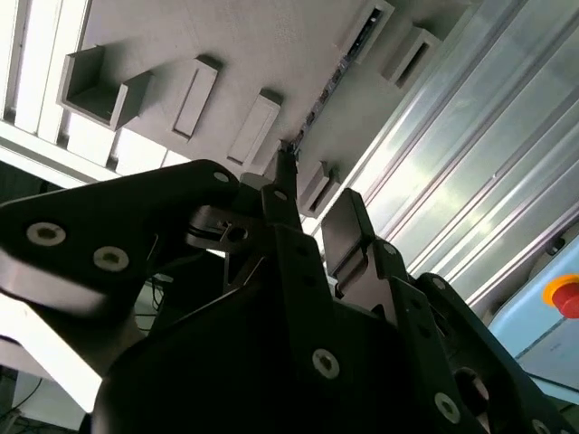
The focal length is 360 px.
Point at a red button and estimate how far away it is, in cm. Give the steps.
Pixel: (565, 297)
Edges: (565, 285), (565, 316)
Size in pixels = 316 - 285 = 31 px
Physical size: about 2.6 cm
Distance = focal length * physical size / size in pixels = 360 * 2.6 / 31 = 30.2 cm
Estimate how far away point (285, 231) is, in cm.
9.5
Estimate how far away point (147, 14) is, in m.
0.226
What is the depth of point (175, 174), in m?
0.099
